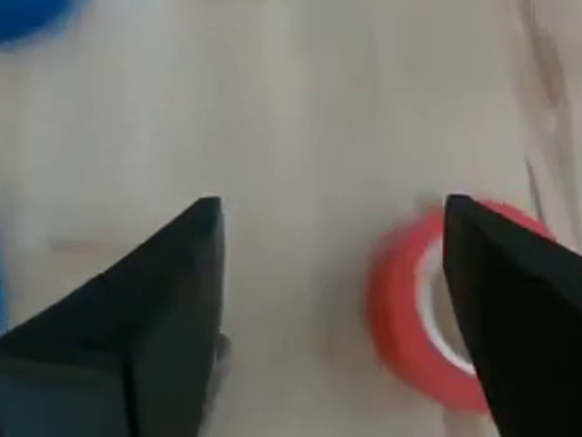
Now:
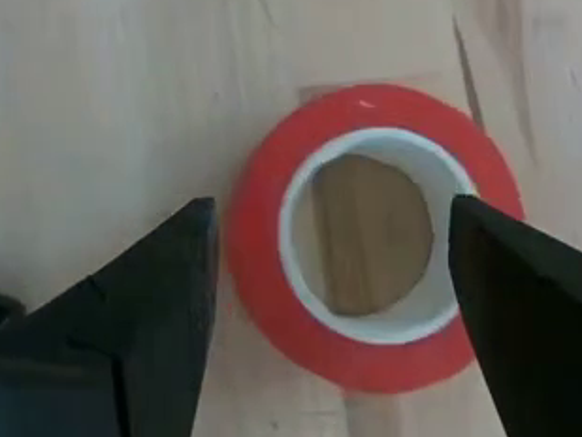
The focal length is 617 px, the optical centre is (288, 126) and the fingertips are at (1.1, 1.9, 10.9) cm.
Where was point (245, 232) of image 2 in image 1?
[390, 296]
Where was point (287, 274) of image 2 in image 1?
[424, 327]
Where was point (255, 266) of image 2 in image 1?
[399, 322]
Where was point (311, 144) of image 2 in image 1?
[430, 234]
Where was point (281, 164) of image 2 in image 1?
[417, 247]
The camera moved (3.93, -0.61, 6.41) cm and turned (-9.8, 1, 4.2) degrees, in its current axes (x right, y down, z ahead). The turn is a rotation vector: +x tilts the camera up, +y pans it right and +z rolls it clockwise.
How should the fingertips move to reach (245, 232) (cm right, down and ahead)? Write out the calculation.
Same point in image 1: (390, 296)
Lens distortion: small
Without the rotation = (390, 296) rotated by (9.8, -1, -4.2) degrees = (384, 179)
Parallax in x = 384 − 245 = 139 px
Pixels from centre = 384 − 288 = 96 px
Depth = (focal length × move right − pixels from centre × move ahead) ÷ parallax = (617 × 3.93 − 96 × 6.41) ÷ 139 = (2424.81 − 615.36) ÷ 139 = 1809.45 ÷ 139 = 13.0 cm
Right of the camera = (x − centre x) × depth ÷ focal length = (245 − 288) × 13.0 ÷ 617 = -0.9 cm
Down from the camera = (y − centre y) × depth ÷ focal length = (232 − 126) × 13.0 ÷ 617 = 2.2 cm
From the fingertips = (right, down, depth) − fingertips = (-0.9, 2.2, 13.0) − (1.1, 1.9, 10.9) = (-2.0, 0.3, 2.1) cm
Between the fingers? no
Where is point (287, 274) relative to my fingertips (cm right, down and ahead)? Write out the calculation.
Same point in image 1: (424, 327)
Lens distortion: small
Without the rotation = (424, 327) rotated by (9.8, -1, -4.2) degrees = (418, 205)
Parallax in x = 418 − 287 = 131 px
Pixels from centre = 418 − 288 = 130 px
Depth = (focal length × move right − pixels from centre × move ahead) ÷ parallax = (617 × 3.93 − 130 × 6.41) ÷ 131 = (2424.81 − 833.3) ÷ 131 = 1591.51 ÷ 131 = 12.1 cm
Right of the camera = (x − centre x) × depth ÷ focal length = (287 − 288) × 12.1 ÷ 617 = 0.0 cm
Down from the camera = (y − centre y) × depth ÷ focal length = (274 − 126) × 12.1 ÷ 617 = 2.9 cm
From the fingertips = (right, down, depth) − fingertips = (0.0, 2.9, 12.1) − (1.1, 1.9, 10.9) = (-1.1, 1.0, 1.2) cm
Between the fingers? maybe
